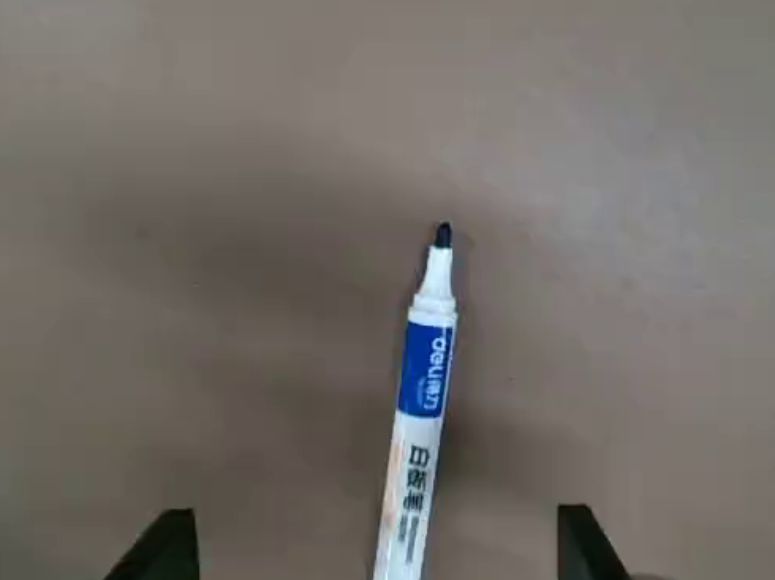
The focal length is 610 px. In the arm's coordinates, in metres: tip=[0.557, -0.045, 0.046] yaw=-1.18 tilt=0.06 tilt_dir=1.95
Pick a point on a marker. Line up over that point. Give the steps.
Marker: pixel (415, 451)
Spot straight below the gripper: (395, 461)
Gap right in the picture ~ 0.007 m
Gap up in the picture ~ 0.004 m
Picture right, in the arm's axes = (cos(yaw), sin(yaw)) = (cos(-1.18), sin(-1.18)) = (0.381, -0.925)
Picture up, in the arm's axes = (-sin(yaw), cos(yaw)) = (0.925, 0.381)
Move = gap right * picture right + gap up * picture up = 0.007 * (0.381, -0.925) + 0.004 * (0.925, 0.381) = (0.006, -0.005) m
Target = tip + move = (0.557, -0.045) + (0.006, -0.005) = (0.563, -0.050) m
Distance to move = sqrt(0.006**2 + (-0.005)**2) = 0.008 m
Already lined up (within 0.02 m)? 0.008 < 0.02, so yes
